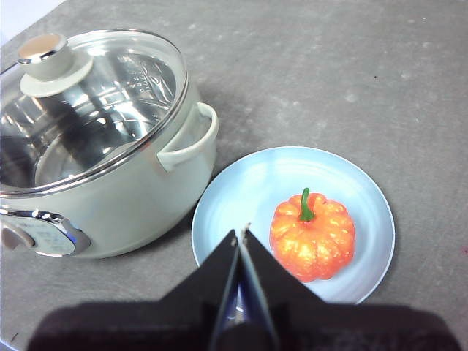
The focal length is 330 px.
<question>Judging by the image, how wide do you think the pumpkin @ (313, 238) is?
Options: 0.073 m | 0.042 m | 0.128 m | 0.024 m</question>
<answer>0.073 m</answer>
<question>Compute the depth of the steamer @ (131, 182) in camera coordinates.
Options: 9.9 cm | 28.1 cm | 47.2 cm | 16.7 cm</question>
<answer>28.1 cm</answer>
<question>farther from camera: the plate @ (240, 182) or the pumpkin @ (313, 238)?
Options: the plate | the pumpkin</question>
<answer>the plate</answer>
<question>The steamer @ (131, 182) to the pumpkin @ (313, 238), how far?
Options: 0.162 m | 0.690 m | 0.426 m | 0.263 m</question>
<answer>0.162 m</answer>
